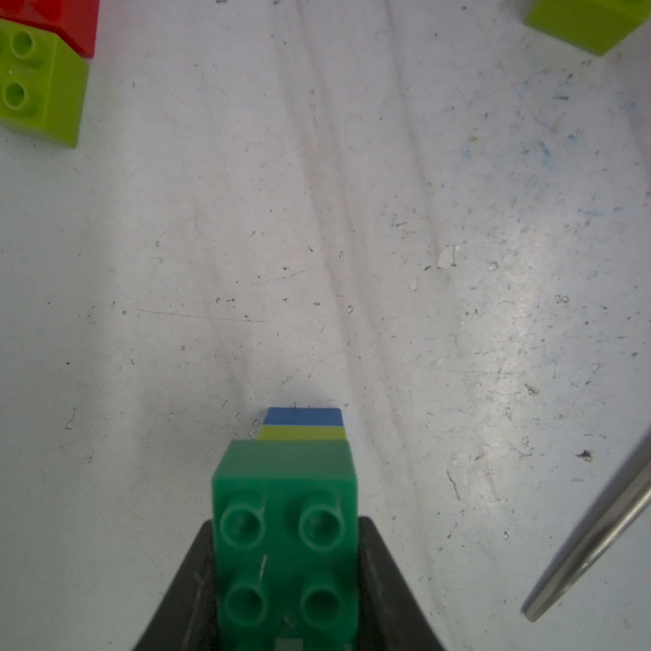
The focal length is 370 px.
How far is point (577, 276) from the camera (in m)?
0.138
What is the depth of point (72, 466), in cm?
15.7
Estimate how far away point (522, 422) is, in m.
0.146
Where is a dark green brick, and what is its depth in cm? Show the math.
Pixel: (285, 531)
Opposite edges: (213, 537), (358, 537)
Size in pixels = 358 - 213 = 145 px
Real size ≈ 2.9 cm
Depth = focal length · real size / size in pixels = 370 · 2.9 / 145 = 7.4 cm
